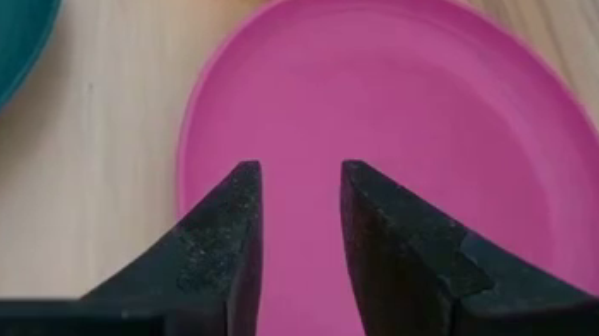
Query: Along the tool's pointing axis, how far past the tip is the magenta plate at 430,160?
Result: ~12.7 centimetres
Query: Is the magenta plate at 430,160 on the gripper's right or left side?
Result: Right
